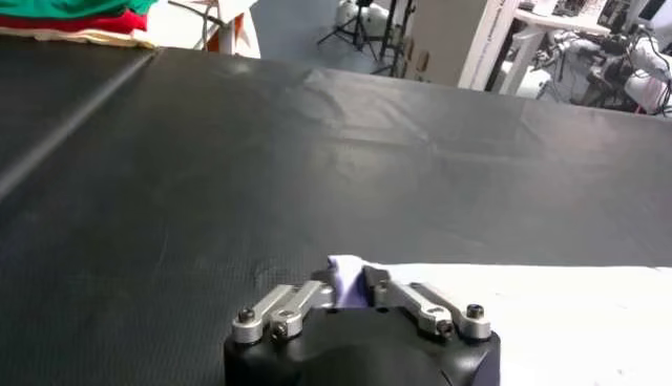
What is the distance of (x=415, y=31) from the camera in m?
1.698

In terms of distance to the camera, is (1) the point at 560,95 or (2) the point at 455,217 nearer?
(2) the point at 455,217

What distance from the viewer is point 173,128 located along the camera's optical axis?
341 millimetres

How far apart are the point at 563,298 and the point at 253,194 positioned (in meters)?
0.256

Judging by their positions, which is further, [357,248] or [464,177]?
[464,177]

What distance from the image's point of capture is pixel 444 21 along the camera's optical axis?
1388 millimetres

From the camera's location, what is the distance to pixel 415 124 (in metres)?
0.426

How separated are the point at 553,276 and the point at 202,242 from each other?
0.270 meters

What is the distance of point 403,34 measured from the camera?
2007 millimetres

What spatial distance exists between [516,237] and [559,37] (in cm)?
222.3

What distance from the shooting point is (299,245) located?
253 mm

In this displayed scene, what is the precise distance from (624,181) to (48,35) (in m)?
0.741

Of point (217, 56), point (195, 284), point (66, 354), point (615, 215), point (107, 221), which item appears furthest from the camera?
point (217, 56)

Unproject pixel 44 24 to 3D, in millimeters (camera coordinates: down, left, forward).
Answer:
(-219, 377, 442)

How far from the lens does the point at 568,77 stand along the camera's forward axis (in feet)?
11.328

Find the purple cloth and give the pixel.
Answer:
(349,283)

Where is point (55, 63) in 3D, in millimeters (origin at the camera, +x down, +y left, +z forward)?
(-154, 332, 404)

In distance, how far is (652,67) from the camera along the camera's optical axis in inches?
56.83
